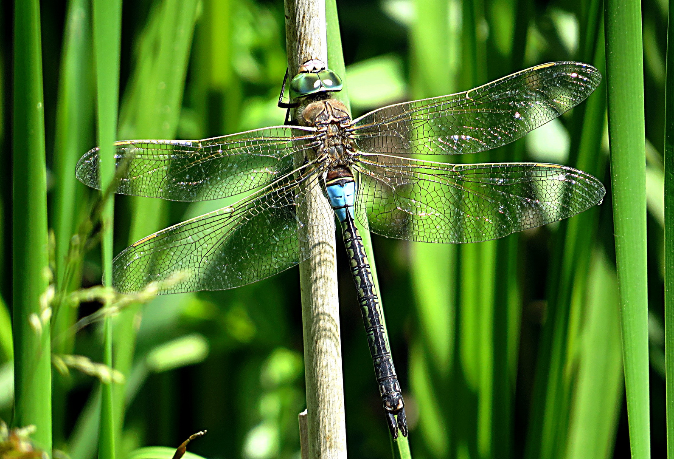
Question: How far away does the dragonfly at pixel x=351, y=185 sit from the point where this was shot (m)? Just the number.
Answer: 0.131

Question: Please check if the dragonfly at pixel x=351, y=185's width goes beyond 0.12 m. Reply YES or NO.
Answer: NO

